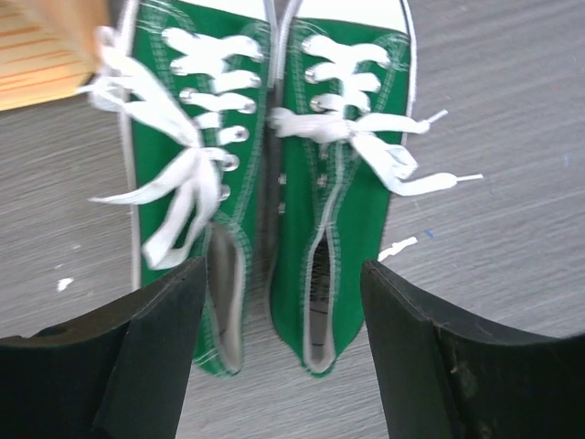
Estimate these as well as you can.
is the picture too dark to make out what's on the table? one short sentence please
no, it's bright enough to see things clearly.
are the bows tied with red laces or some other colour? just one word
white
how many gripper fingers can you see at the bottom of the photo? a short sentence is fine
there are two gripper fingers at the bottom.
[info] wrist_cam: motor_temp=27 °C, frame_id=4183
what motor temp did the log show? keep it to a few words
27 °C
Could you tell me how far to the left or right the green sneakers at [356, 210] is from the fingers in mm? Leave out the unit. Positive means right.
42
